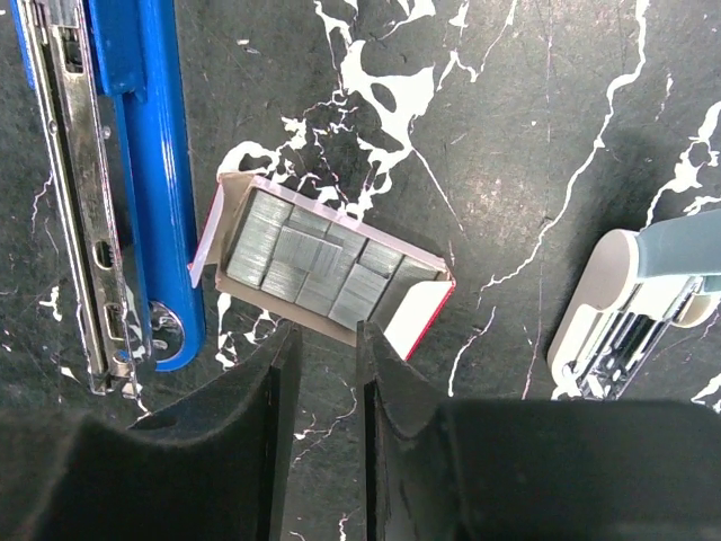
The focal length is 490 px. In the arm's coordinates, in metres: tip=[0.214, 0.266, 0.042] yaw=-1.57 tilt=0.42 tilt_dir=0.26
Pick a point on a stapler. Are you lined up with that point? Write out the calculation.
Stapler: pixel (99, 44)
Spot straight below the gripper: (333, 302)
Offset right in the picture ≈ -0.051 m
Offset up in the picture ≈ 0.080 m
Picture right, in the arm's axes = (cos(yaw), sin(yaw)) = (cos(-1.57), sin(-1.57)) = (0.001, -1.000)
Picture up, in the arm's axes = (-sin(yaw), cos(yaw)) = (1.000, 0.001)
Move = offset right × picture right + offset up × picture up = -0.051 × (0.001, -1.000) + 0.080 × (1.000, 0.001) = (0.080, 0.051) m
Target = tip + move = (0.214, 0.266) + (0.080, 0.051) = (0.294, 0.317) m
Length of the move = √(0.080² + 0.051²) = 0.095 m
Lined up (within 0.02 m)? 0.095 ≥ 0.02, so no
